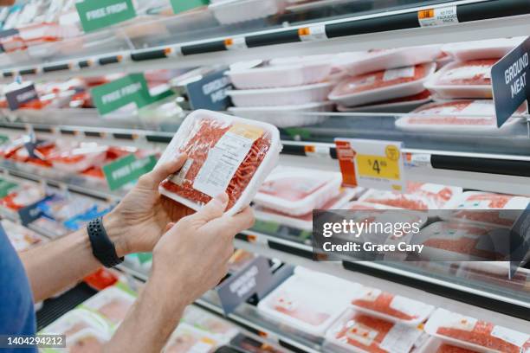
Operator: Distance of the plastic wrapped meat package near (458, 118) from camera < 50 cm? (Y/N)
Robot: N
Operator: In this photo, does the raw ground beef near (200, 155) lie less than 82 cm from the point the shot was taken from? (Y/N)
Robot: N
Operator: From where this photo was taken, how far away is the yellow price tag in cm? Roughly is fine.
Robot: about 114 cm
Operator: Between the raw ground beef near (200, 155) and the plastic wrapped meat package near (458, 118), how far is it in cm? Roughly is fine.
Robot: about 38 cm
